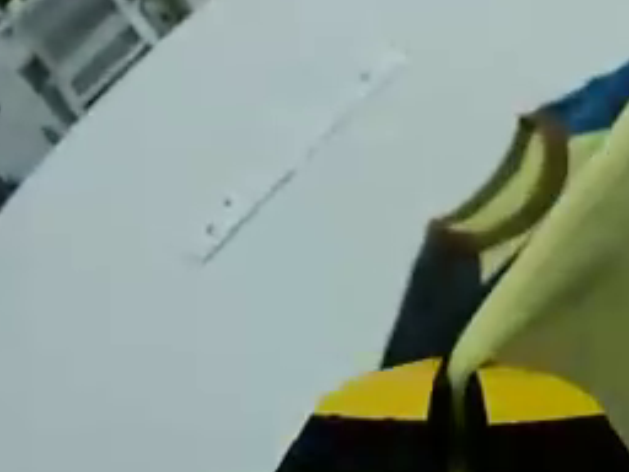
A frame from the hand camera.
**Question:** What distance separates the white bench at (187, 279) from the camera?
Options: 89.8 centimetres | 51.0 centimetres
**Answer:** 51.0 centimetres

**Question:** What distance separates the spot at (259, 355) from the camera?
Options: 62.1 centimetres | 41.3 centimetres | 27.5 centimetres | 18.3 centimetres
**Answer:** 41.3 centimetres

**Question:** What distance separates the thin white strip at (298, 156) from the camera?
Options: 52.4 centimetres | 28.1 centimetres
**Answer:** 52.4 centimetres

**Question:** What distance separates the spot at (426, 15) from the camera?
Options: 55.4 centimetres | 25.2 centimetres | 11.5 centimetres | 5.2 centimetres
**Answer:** 55.4 centimetres

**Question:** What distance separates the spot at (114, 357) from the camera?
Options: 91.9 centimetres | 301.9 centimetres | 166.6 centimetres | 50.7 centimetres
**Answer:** 50.7 centimetres

